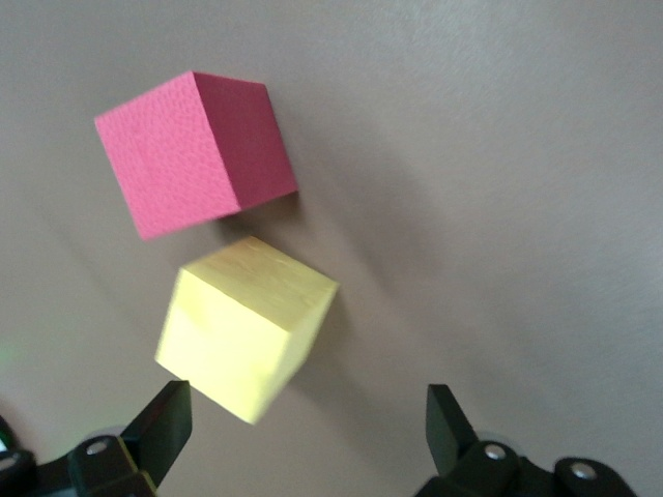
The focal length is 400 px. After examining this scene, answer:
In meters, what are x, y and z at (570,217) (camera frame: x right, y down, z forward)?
(0.107, -0.016, 0.181)

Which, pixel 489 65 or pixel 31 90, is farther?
pixel 31 90

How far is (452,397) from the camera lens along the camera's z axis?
0.450ft

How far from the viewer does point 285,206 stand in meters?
0.23

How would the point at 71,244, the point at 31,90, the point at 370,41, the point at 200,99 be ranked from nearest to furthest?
the point at 200,99
the point at 370,41
the point at 31,90
the point at 71,244

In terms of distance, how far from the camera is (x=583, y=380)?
0.20m

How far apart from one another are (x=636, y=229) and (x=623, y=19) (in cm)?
8.5

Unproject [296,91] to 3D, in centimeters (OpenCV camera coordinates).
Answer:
(-1.9, -8.3, 20.6)

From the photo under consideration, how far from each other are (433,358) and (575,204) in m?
0.11

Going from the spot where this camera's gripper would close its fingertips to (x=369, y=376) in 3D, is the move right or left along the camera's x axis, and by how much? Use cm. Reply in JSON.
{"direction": "right", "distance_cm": 3.1}

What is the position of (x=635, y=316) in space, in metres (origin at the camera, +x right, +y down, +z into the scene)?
(0.138, 0.029, 0.183)

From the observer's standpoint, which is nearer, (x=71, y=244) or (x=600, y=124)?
(x=600, y=124)

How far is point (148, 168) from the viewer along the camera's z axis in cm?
17.8

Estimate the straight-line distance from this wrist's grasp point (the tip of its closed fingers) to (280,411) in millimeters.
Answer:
119

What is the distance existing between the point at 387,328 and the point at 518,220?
90mm

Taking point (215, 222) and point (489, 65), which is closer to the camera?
point (489, 65)

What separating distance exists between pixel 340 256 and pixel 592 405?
149 mm

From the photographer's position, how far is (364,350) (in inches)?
9.27

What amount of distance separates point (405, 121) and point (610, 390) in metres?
0.17

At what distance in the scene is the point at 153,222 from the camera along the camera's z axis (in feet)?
0.61

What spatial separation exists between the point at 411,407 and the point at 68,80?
0.960 ft

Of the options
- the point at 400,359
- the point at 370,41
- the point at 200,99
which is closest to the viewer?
the point at 200,99

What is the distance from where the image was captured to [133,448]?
0.367 feet

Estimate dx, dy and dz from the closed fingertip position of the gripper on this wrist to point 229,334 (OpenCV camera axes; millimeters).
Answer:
(-38, -25, 19)

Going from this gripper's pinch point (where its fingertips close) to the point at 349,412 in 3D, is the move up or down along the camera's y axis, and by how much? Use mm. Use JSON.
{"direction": "down", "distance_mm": 38}

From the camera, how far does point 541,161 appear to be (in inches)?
7.01

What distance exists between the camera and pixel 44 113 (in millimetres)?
265
